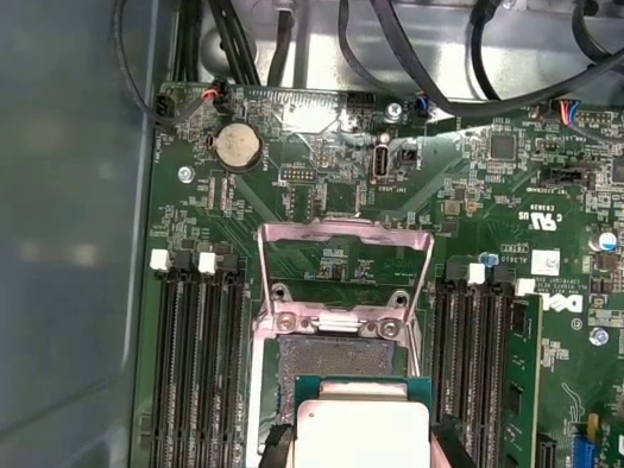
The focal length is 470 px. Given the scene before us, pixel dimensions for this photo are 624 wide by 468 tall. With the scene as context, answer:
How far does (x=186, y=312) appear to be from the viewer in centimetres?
21.5

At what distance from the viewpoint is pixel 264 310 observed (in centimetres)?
21.3

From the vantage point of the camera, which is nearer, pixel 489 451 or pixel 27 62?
pixel 27 62

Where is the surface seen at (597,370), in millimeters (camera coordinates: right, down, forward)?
(132, 63, 209)

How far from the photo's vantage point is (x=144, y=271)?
0.219 metres

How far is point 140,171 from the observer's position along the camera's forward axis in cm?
21.7

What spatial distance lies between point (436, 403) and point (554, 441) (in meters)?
0.055

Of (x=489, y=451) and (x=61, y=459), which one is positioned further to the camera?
(x=489, y=451)

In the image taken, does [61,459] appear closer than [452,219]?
Yes

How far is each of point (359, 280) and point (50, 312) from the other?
0.123 metres

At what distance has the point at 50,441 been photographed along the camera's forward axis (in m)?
0.158

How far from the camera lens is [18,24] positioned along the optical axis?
0.437 feet

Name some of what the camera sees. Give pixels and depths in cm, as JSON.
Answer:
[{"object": "load plate", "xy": [346, 267], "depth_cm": 21.7}, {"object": "motherboard", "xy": [514, 194], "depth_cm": 21.6}, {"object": "open socket", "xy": [331, 356], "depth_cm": 20.9}, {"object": "cpu", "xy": [353, 448], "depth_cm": 14.7}]

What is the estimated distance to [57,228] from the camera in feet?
0.514

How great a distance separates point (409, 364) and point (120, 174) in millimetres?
150

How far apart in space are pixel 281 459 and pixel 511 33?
22.5 centimetres

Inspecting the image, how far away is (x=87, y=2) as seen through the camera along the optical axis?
16.8 centimetres

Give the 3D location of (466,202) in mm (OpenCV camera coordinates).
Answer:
(72, -15, 217)
